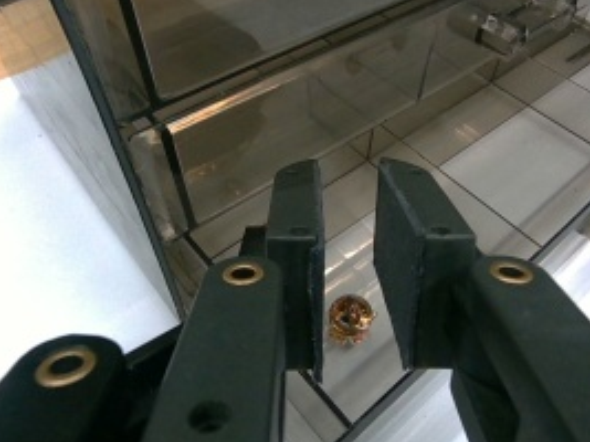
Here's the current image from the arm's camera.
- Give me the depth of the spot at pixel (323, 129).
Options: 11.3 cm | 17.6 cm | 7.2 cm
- 11.3 cm
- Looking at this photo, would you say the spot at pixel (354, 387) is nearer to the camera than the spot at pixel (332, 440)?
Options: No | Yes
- No
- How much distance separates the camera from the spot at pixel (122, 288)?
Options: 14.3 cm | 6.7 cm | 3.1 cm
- 14.3 cm
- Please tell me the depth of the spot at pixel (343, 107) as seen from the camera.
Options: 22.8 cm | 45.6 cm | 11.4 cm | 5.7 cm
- 11.4 cm
